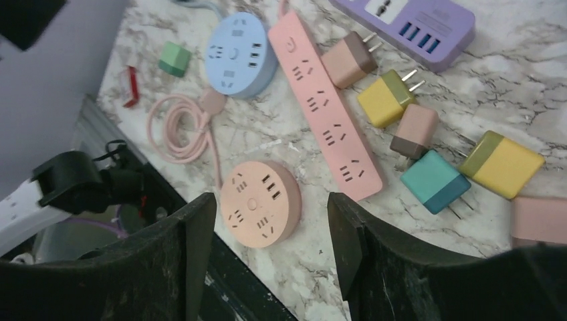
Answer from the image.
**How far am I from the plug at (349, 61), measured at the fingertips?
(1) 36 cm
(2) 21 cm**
(2) 21 cm

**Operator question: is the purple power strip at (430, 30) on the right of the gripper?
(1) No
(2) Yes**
(2) Yes

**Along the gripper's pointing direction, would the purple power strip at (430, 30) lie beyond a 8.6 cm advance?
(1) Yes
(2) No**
(1) Yes

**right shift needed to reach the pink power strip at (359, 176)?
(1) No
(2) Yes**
(2) Yes

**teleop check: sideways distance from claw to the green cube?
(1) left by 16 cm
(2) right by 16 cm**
(1) left by 16 cm

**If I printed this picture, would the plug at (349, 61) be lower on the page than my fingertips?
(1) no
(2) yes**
(1) no

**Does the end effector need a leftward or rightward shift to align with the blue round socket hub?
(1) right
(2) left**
(2) left

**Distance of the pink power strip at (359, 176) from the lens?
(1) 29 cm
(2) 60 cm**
(1) 29 cm

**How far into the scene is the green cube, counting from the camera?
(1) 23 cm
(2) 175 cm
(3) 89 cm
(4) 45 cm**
(4) 45 cm

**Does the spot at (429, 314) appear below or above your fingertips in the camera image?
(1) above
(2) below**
(2) below

